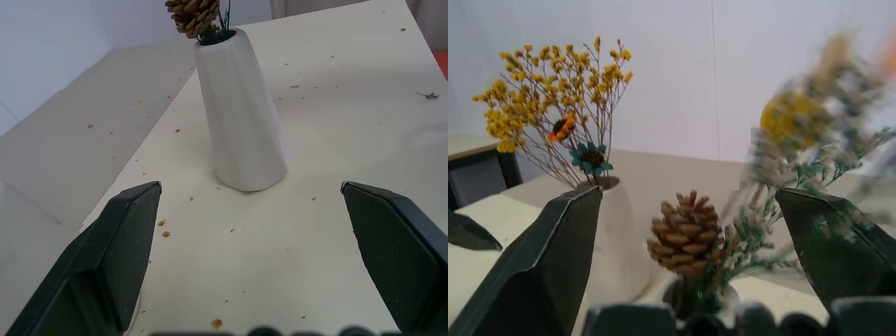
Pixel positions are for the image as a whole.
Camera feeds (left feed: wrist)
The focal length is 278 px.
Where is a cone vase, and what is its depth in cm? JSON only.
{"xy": [240, 118], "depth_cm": 22.4}
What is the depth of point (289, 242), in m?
0.225
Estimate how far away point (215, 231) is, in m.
0.254
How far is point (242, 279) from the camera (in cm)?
21.4
